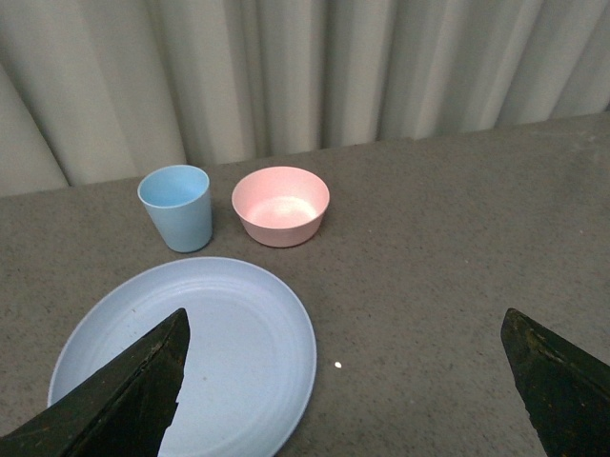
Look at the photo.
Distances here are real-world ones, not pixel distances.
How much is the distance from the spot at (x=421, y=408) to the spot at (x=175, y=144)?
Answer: around 47.0 cm
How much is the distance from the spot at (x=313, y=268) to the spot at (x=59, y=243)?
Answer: around 31.7 cm
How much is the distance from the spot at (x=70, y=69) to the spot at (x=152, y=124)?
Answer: around 11.0 cm
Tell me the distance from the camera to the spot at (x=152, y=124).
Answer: around 52.1 cm
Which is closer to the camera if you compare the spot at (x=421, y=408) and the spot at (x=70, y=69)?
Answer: the spot at (x=421, y=408)
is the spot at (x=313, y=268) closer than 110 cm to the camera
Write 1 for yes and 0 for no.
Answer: 1
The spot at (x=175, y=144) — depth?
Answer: around 56.0 cm
